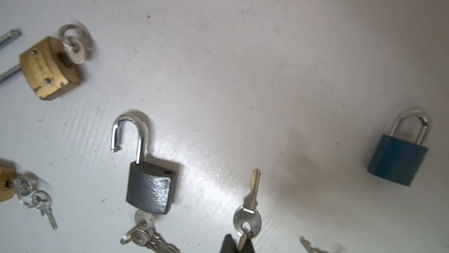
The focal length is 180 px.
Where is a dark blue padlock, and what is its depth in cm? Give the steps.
Position in the image: (399, 155)
Edges: (388, 180), (419, 110)
Span in the image = √((419 − 388)² + (180 − 110)²) = 77 px
Real span ≈ 4.5 cm
Depth = focal length × real span ÷ span in the image = 180 × 4.5 ÷ 77 = 10.5 cm
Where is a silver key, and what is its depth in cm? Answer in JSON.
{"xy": [41, 200], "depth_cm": 14.5}
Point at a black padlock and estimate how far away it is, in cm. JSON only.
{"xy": [150, 192], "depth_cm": 12.5}
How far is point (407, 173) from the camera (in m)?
0.11
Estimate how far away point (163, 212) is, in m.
0.13
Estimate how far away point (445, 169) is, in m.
0.12
